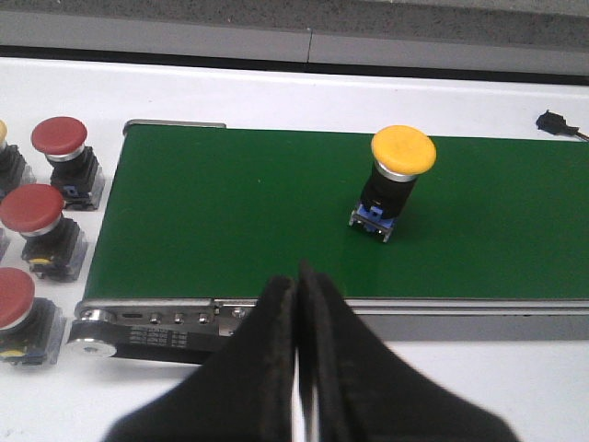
To put the red button @ column 58, row 135 on the opposite side of the yellow button @ column 403, row 149 in the camera's view, should it be moved right or left? -> Right.
From the camera's view, which way should the yellow button @ column 403, row 149 not be slid if it is meant to get closer to the red button @ column 58, row 135 sideways: left or right? -> Right.
